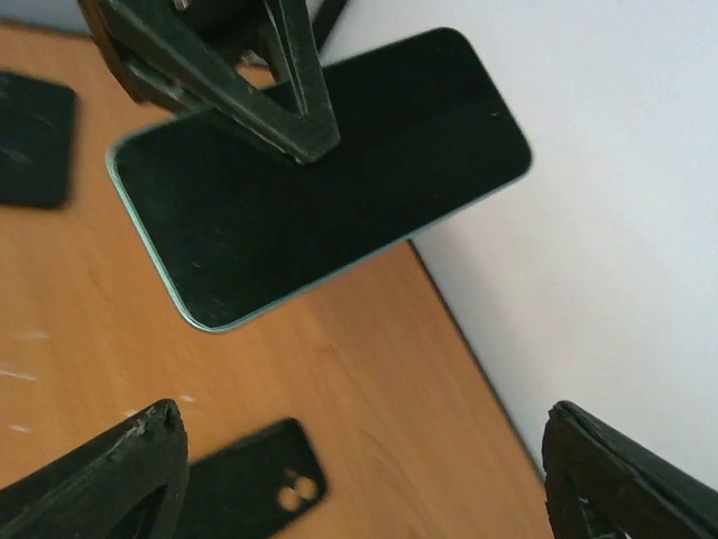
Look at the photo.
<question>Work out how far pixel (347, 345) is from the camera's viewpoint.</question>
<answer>roughly 0.467 m</answer>
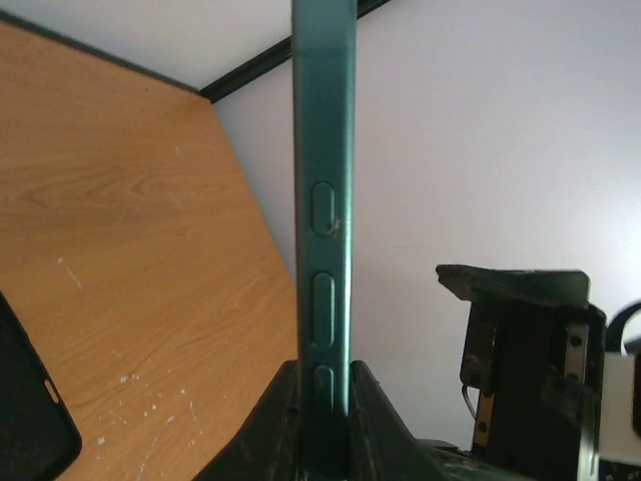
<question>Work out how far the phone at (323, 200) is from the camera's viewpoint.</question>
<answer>roughly 0.047 m</answer>
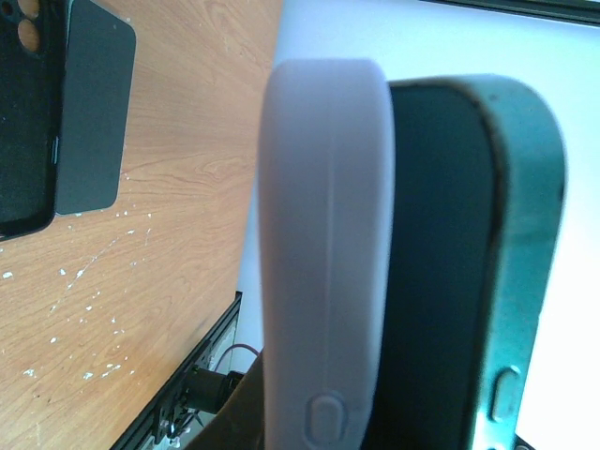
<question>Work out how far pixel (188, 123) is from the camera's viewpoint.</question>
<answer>roughly 0.438 m</answer>
